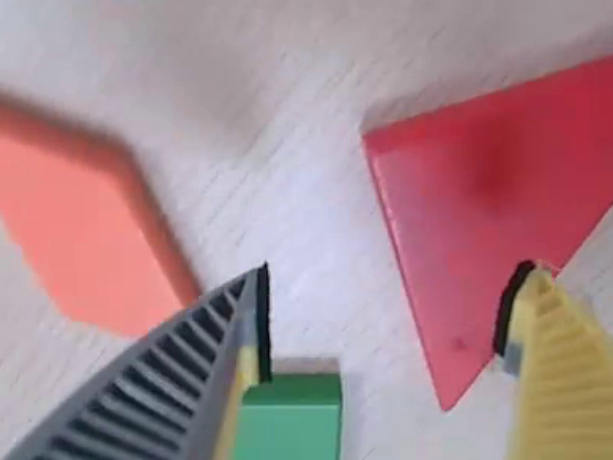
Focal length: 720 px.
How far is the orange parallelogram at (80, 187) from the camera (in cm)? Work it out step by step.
Physical span ≈ 2.9 cm
Opposite edges: (10, 234), (132, 153)
Span in the image = √((132 − 10)² + (234 − 153)²) = 146 px
Depth = focal length × physical span / span in the image = 720 × 2.9 / 146 = 14.3 cm
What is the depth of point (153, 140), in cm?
13.5
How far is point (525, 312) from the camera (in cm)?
11.8
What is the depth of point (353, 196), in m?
0.143
